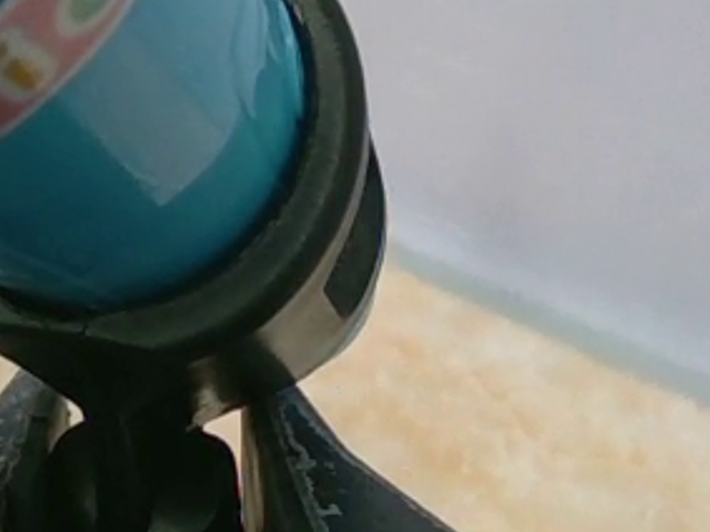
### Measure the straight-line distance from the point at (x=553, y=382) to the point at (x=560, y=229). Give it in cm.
The distance is about 7.2 cm.

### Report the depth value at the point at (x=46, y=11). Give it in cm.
Somewhere near 6.1 cm.

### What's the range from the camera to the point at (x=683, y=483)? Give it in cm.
It's roughly 42.1 cm from the lens.

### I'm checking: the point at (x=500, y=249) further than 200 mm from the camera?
Yes

